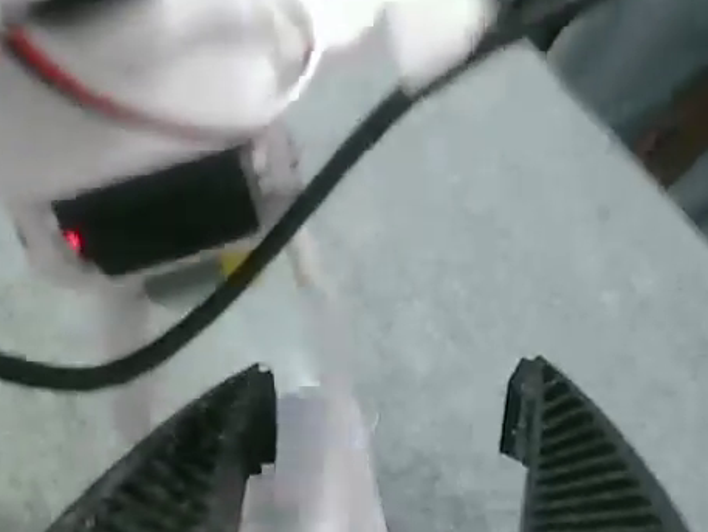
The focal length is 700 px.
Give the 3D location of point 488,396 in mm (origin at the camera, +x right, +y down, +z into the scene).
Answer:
(71, 69, 372)

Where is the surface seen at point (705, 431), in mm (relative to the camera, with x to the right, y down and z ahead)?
(200, 95, 405)

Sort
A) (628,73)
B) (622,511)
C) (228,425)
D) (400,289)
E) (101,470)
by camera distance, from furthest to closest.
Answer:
(628,73), (400,289), (101,470), (228,425), (622,511)

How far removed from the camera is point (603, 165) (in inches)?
19.99

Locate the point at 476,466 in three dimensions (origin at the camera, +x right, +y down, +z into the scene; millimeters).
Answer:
(61, 99, 347)

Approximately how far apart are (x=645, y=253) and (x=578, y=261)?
5.5 centimetres

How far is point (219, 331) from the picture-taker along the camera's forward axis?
34.3cm

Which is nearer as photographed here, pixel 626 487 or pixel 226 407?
pixel 626 487

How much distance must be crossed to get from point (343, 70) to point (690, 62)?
51.3 cm

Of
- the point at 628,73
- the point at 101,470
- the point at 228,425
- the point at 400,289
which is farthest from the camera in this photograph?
the point at 628,73

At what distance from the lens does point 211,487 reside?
0.099m

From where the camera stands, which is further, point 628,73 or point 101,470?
point 628,73

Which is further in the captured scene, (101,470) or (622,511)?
(101,470)

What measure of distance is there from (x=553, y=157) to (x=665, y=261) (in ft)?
0.333

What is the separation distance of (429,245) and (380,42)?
0.173m

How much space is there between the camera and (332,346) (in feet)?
1.178

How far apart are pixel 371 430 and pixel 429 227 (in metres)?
0.139

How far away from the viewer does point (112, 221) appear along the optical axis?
0.128m

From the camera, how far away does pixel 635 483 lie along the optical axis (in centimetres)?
9.7

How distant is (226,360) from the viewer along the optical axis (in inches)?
13.24

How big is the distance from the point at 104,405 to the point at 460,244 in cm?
22.4

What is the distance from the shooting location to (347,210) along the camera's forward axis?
0.413 m

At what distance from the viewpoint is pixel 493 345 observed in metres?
0.391
